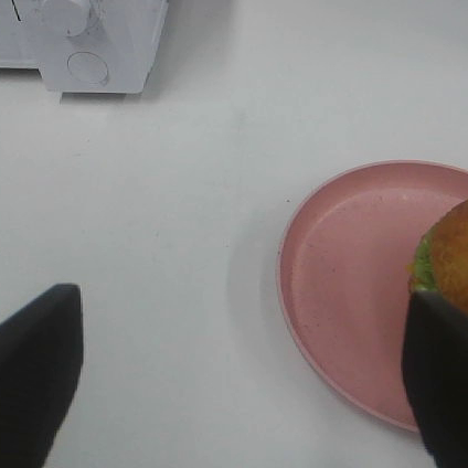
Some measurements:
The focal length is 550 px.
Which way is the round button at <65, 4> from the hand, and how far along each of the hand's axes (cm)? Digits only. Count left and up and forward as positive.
(13.5, 4.7, 35.5)
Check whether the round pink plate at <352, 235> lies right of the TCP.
Yes
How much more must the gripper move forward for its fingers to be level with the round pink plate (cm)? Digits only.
28.0
